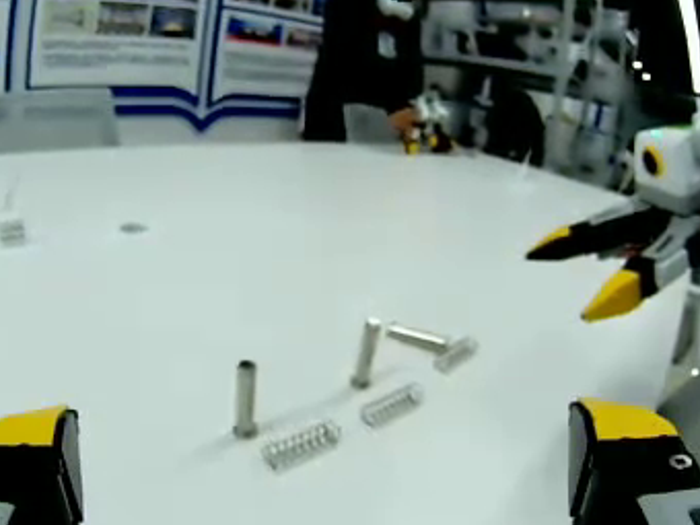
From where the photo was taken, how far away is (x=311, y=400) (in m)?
0.31

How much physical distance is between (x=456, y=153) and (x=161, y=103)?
1504 mm

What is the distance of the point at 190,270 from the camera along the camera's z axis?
0.46 metres

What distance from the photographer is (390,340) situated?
0.40 meters

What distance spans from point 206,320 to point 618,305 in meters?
0.34

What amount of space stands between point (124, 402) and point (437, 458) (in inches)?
8.53

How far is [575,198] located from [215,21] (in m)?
1.96

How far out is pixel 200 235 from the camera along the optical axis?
554 millimetres

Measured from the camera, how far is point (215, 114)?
2.25 metres

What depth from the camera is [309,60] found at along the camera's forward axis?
251.3 cm

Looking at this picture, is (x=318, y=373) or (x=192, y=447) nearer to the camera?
(x=192, y=447)

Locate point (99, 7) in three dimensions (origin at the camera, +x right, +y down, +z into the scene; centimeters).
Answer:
(-119.1, -119.1, 156.5)

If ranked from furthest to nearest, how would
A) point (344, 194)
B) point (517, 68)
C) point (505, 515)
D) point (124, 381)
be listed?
point (517, 68) → point (344, 194) → point (124, 381) → point (505, 515)

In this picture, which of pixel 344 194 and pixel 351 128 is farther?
pixel 351 128

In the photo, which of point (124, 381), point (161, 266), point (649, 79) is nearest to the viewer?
point (124, 381)

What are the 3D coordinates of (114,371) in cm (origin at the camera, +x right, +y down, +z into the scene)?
(-17.5, 8.8, 29.0)

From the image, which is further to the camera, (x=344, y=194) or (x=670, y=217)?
(x=344, y=194)

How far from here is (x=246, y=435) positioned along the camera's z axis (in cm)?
26.5

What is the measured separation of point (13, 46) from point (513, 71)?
8.591ft

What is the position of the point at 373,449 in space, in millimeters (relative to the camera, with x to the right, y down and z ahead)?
(17, 126, 275)

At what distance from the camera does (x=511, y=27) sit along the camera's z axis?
2988 millimetres

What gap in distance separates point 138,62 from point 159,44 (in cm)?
14.7

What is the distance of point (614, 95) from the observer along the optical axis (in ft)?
9.13
